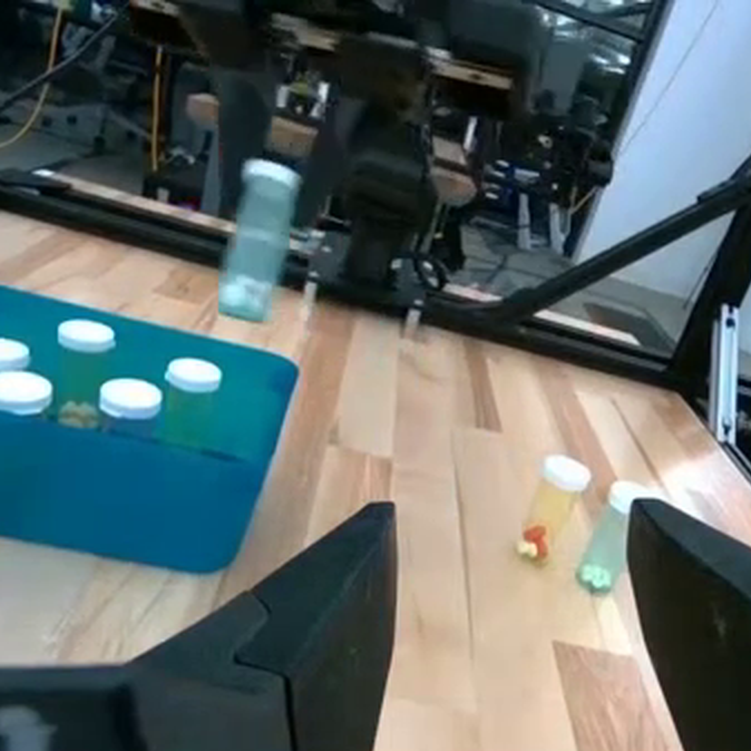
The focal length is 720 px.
- If the image is revealed gradually from the bottom up, which of the bottle at 268,179 or the white cap at 16,391 appears last?
= the bottle
- Numbering them 1 and 2 from the left in this photo, which gets number 1, the white cap at 16,391 or the bottle at 268,179?
= the white cap
- Would a rightward sideways sweep of the gripper, in the camera's view, be the direction that could clip the bottle at 268,179?
= no
